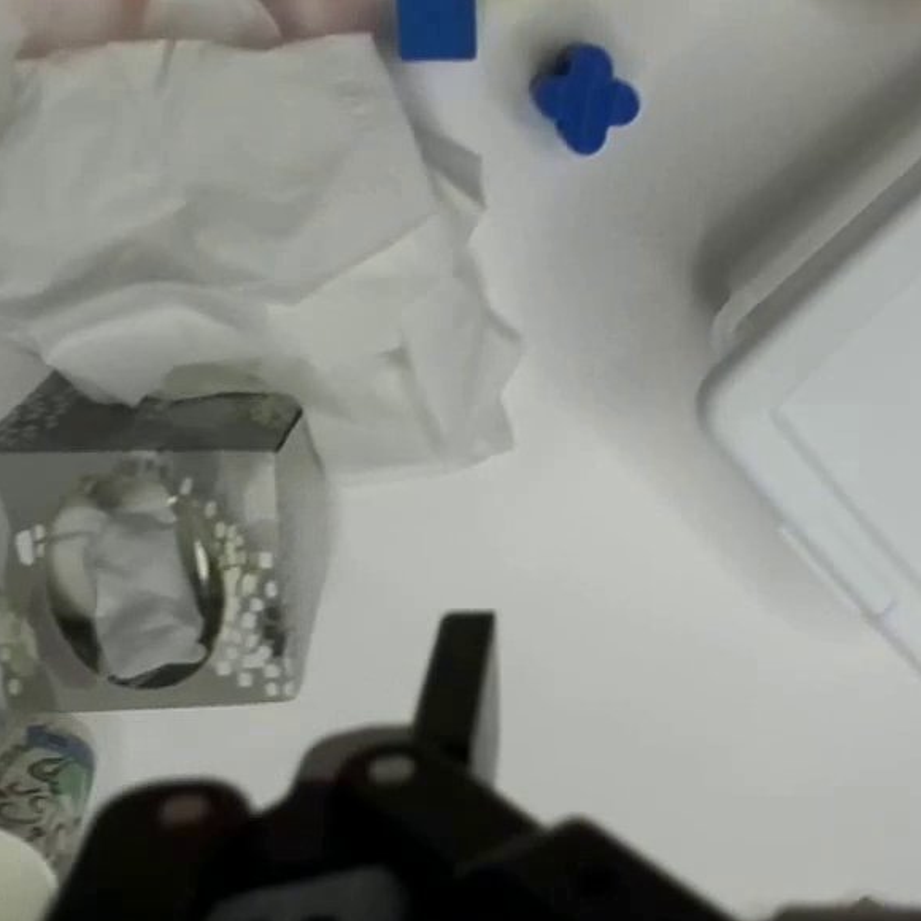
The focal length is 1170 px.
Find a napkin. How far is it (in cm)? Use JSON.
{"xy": [199, 218], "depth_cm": 45.9}
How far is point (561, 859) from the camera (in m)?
0.09
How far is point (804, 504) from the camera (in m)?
0.47
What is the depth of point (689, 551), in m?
0.62
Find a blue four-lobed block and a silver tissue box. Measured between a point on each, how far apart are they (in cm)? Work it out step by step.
Blue four-lobed block: at (588, 100), depth ≈ 48.2 cm
Silver tissue box: at (254, 599), depth ≈ 45.6 cm
Offset in the image plane ≈ 24.3 cm
Depth offset = 48.2 − 45.6 = 2.6 cm
Straight-line distance = √(offset in the image plane² + depth offset²) = √(24.3² + 2.6²) = 24.4 cm
